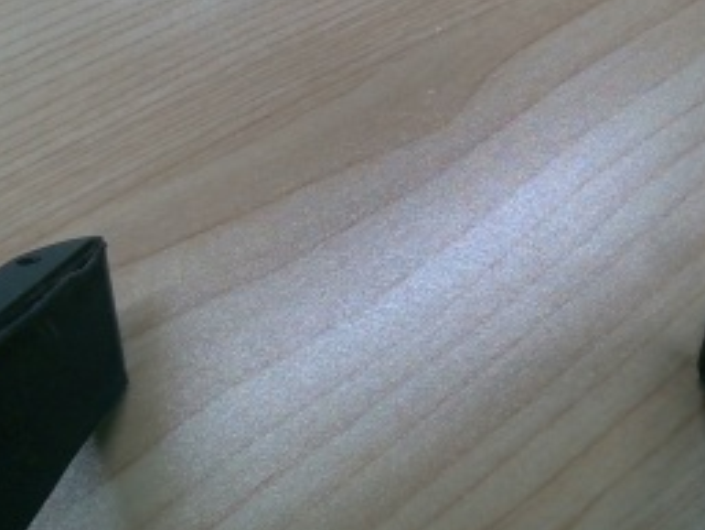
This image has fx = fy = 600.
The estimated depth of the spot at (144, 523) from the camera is 4 inches.
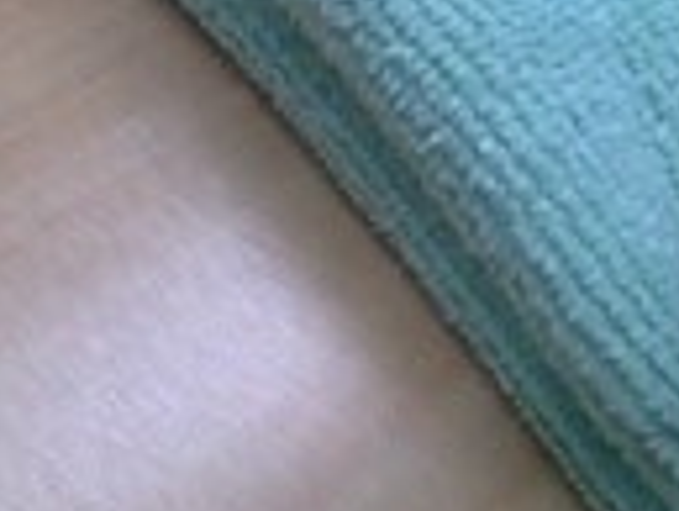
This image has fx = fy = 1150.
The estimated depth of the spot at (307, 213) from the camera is 4 inches.
